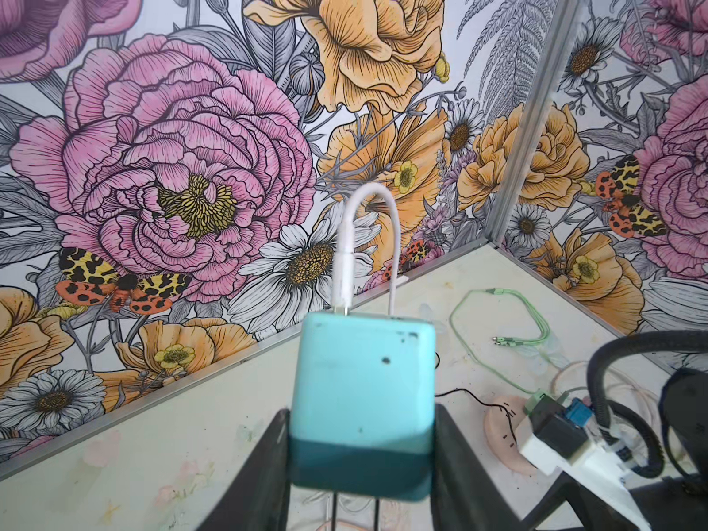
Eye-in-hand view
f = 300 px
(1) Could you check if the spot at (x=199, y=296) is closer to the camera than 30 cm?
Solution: no
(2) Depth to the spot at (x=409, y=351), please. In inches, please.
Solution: 3 in
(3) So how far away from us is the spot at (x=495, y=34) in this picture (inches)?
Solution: 21 in
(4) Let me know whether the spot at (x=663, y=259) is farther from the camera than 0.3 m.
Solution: yes
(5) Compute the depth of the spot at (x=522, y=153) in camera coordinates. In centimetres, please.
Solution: 72 cm
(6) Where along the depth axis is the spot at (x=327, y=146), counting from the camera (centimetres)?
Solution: 48 cm
